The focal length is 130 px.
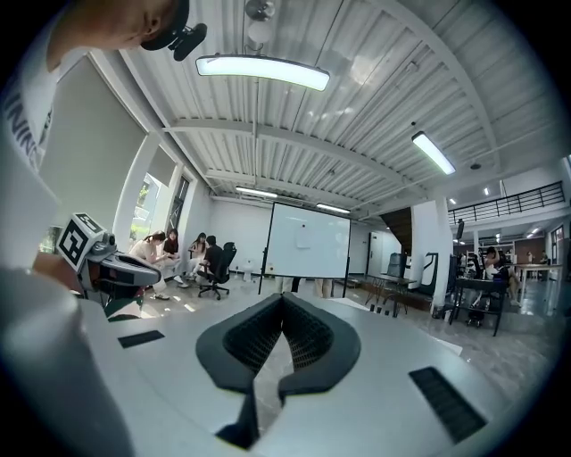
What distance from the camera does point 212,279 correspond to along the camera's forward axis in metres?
2.32

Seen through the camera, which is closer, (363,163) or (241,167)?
(363,163)

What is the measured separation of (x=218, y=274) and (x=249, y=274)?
1692 millimetres

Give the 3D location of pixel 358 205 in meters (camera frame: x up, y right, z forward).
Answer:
(0.616, 2.317, 3.834)

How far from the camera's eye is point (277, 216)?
1661mm

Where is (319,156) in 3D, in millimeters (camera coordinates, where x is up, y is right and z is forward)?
(1319, 696, 2362)

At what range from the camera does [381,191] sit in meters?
3.16

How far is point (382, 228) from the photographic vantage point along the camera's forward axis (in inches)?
202.90

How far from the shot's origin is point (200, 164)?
2.77 m

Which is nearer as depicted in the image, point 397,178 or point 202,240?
point 397,178

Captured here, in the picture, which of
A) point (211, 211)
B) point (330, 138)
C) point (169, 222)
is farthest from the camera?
point (211, 211)

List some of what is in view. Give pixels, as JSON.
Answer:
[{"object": "tub", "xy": [360, 303]}]

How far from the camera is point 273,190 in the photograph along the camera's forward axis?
166.74 inches

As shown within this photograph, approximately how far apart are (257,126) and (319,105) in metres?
0.95

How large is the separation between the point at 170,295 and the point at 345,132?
3955mm

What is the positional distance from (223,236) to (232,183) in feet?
6.01

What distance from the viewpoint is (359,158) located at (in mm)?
2040

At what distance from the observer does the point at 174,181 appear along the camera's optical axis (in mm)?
2326
